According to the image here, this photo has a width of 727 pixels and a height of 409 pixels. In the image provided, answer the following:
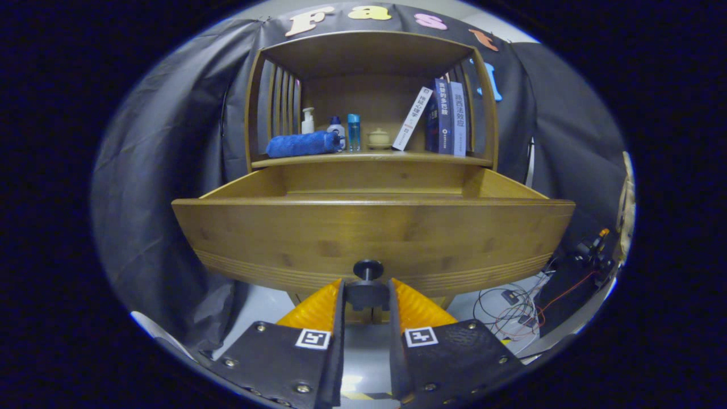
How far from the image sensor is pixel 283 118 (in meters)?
0.449

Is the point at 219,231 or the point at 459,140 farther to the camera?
the point at 459,140

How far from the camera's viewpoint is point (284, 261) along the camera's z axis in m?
0.151

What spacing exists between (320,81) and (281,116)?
283 millimetres

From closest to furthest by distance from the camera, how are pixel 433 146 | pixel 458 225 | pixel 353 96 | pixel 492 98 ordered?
pixel 458 225 < pixel 492 98 < pixel 433 146 < pixel 353 96

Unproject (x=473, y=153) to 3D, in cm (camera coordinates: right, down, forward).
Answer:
(27.0, -17.1, 39.6)

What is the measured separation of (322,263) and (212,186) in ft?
2.460

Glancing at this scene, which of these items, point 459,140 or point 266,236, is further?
point 459,140

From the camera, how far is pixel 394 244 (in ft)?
0.448

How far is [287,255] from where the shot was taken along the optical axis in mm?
148

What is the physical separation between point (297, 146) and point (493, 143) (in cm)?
43.1

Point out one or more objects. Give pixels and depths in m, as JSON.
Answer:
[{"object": "blue bottle", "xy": [354, 132], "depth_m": 0.545}, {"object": "small lidded pot", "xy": [377, 139], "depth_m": 0.532}, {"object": "white pump bottle", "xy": [308, 120], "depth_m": 0.530}, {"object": "rolled blue towel", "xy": [301, 144], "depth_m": 0.371}, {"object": "wooden drawer", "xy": [371, 229], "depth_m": 0.132}]

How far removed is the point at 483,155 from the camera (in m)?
0.354

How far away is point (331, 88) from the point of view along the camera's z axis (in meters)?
0.547

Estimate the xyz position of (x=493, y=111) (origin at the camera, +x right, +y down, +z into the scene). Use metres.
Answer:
(0.272, -0.249, 0.272)

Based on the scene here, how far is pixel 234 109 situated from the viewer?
50.9cm

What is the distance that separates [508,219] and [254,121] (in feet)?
1.554

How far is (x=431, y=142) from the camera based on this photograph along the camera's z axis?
0.513m
